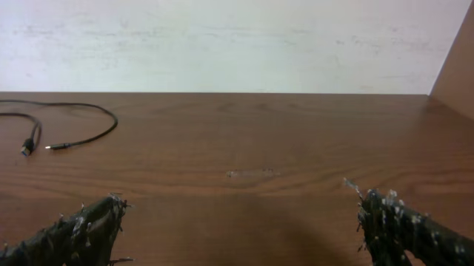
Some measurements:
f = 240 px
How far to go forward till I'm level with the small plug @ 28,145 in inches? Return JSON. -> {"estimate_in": 10.6}
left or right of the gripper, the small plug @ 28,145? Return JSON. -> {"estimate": "left"}
